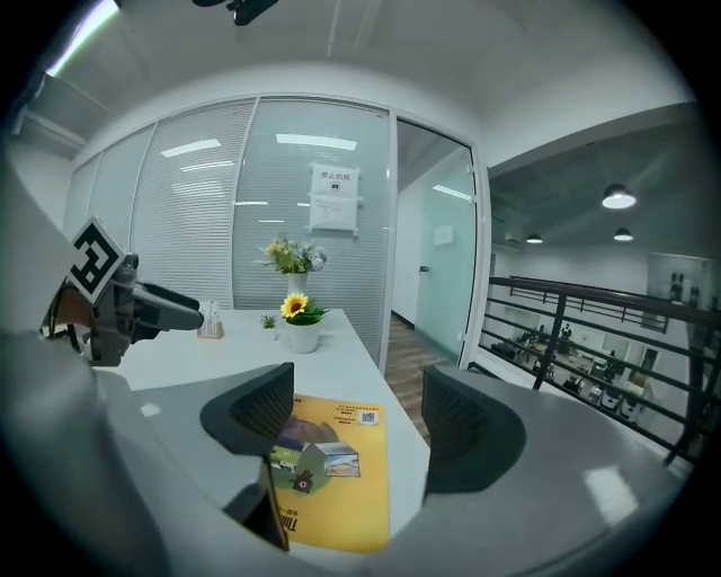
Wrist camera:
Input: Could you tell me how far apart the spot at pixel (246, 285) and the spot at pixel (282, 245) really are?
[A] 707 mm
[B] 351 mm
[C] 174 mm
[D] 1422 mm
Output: [A] 707 mm
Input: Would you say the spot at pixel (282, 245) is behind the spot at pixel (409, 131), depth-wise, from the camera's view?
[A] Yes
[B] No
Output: [B] No
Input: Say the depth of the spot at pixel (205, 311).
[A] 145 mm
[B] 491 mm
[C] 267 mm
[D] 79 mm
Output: [B] 491 mm
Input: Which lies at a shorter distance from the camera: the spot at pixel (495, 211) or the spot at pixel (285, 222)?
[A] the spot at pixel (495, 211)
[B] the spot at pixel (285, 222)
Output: [B] the spot at pixel (285, 222)
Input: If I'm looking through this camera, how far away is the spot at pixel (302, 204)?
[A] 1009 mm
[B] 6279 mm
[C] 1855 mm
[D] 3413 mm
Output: [A] 1009 mm
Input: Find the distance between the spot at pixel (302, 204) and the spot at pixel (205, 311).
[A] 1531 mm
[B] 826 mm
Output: [B] 826 mm
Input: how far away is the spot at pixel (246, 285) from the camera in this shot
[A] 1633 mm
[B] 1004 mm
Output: [B] 1004 mm
